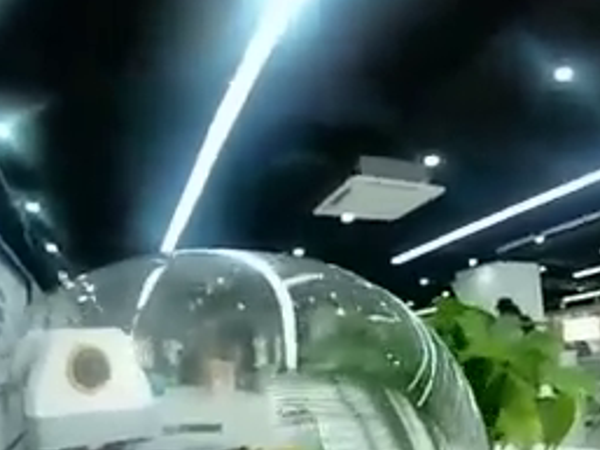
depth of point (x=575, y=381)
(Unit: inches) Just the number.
19.6
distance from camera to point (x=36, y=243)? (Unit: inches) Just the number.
193.8
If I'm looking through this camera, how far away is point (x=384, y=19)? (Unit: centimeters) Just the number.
257.0
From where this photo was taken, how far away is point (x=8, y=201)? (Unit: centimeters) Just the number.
402.3
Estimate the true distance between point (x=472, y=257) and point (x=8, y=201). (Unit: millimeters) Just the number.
5029
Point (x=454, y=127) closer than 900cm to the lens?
Yes.
